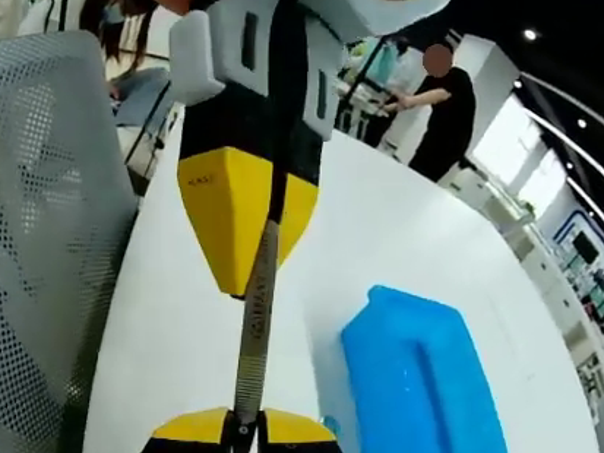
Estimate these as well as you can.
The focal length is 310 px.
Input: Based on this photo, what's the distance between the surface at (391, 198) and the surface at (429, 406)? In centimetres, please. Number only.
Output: 41.7
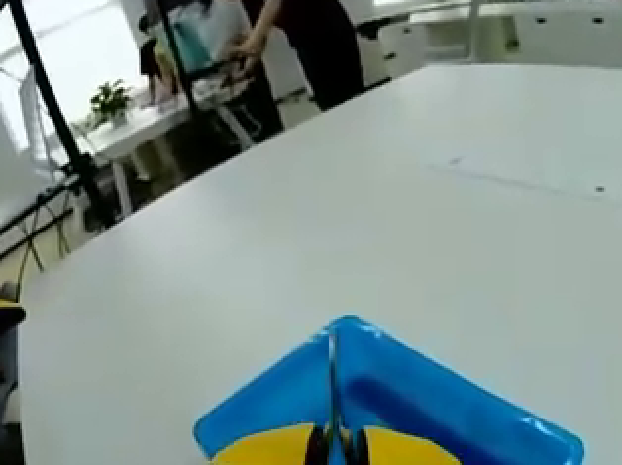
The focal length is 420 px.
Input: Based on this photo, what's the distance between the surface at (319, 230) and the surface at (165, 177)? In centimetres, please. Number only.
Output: 293.8
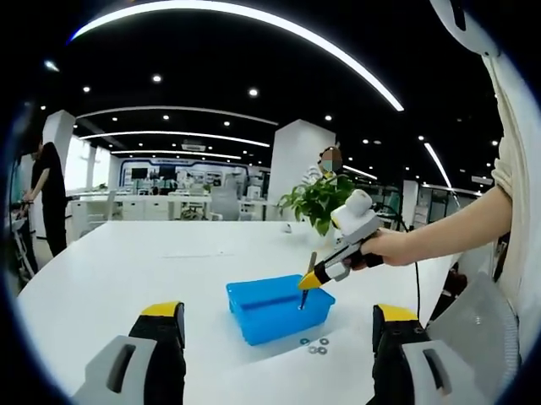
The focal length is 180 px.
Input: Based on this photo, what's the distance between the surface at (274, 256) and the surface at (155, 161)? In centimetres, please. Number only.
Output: 567.2
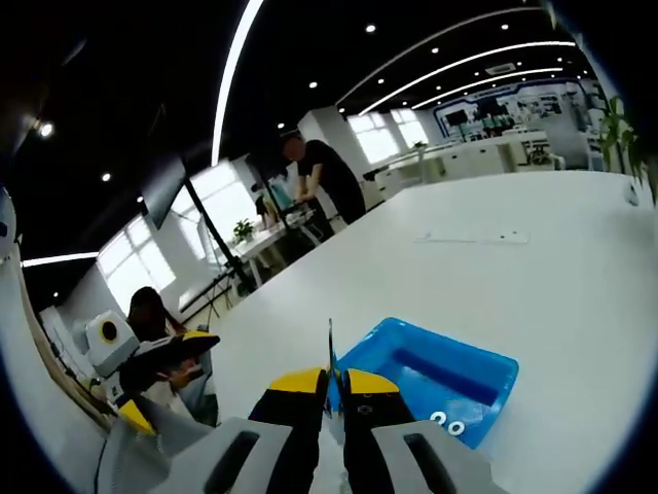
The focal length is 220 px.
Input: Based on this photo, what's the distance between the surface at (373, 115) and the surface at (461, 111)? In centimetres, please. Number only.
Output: 242.2
